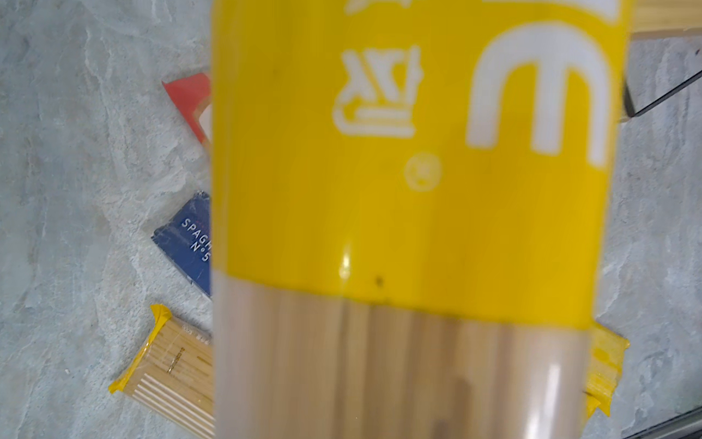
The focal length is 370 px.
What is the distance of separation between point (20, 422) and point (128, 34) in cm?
40.9

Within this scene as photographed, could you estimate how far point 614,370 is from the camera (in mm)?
417

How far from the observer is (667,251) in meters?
0.482

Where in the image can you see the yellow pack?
(421,150)

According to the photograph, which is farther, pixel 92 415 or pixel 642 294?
pixel 642 294

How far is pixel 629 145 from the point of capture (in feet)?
1.682

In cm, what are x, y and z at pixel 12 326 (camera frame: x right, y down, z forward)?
(-34.1, 10.2, 37.7)

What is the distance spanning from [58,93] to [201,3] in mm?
194

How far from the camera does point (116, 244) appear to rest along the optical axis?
0.406 metres

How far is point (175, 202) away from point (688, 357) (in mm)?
665

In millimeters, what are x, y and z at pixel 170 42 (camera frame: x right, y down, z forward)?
(-220, -200, 464)

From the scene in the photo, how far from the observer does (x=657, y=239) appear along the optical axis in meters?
0.484

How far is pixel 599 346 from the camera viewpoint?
419 millimetres

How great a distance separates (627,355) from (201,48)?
0.644m

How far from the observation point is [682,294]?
47.0cm

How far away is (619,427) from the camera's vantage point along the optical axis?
1.378 ft

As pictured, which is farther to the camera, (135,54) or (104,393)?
(135,54)

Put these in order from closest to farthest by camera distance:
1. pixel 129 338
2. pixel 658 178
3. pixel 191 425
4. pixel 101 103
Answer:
pixel 191 425
pixel 129 338
pixel 101 103
pixel 658 178
